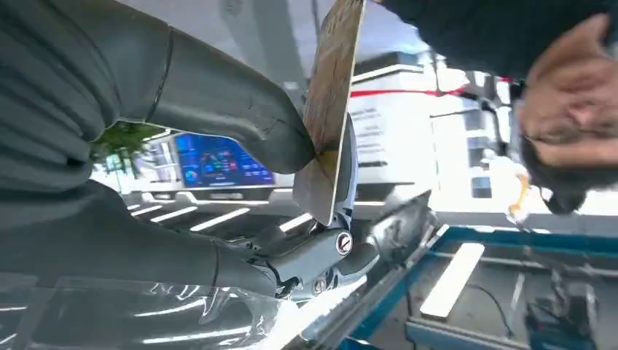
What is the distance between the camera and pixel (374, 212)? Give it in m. Close to 5.507 m.
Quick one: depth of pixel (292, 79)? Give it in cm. I'd say 129.0 cm.
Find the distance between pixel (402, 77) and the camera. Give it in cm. It's roughly 520.4 cm from the lens.
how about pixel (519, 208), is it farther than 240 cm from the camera No
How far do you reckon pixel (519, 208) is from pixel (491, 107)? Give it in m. They're about 0.590 m apart.
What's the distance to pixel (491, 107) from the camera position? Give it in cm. 181.6 cm or so.
